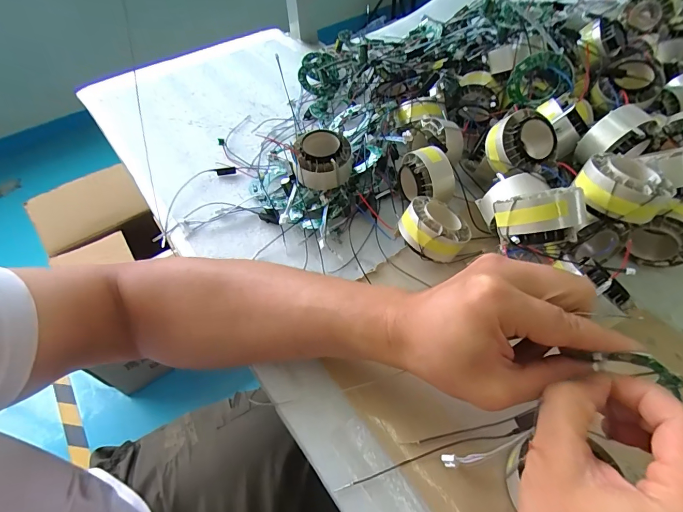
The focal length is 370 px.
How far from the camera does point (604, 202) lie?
0.30 m

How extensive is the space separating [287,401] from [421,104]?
0.37 m

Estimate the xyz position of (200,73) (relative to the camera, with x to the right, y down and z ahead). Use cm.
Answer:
(-25.0, -32.3, 65.6)

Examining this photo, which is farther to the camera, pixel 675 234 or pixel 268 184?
pixel 268 184

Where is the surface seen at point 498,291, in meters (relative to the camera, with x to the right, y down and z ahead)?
(0.082, 0.019, 0.194)

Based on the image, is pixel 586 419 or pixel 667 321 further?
pixel 667 321

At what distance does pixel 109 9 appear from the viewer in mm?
680

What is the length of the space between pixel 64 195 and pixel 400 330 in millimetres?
1275

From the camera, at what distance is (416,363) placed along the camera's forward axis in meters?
0.23

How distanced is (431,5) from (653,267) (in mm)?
667

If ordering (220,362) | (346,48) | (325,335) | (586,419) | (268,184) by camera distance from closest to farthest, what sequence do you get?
(586,419), (325,335), (220,362), (268,184), (346,48)

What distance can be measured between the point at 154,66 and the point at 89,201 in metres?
0.68

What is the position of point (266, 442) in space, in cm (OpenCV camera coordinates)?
(-8.1, 20.0, 39.7)

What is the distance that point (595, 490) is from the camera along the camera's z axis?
0.17 m

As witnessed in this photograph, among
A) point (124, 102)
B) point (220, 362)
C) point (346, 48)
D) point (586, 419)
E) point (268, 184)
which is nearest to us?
point (586, 419)

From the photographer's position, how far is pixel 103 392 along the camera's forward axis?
42.66 inches

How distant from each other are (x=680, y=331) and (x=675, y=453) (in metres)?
0.22

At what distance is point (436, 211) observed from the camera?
36.4cm

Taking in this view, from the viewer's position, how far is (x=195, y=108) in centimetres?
58.3

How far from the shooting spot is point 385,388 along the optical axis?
1.007ft

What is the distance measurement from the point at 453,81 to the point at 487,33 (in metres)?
0.11

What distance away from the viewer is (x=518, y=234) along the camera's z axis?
0.29 meters

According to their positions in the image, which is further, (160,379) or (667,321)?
(160,379)
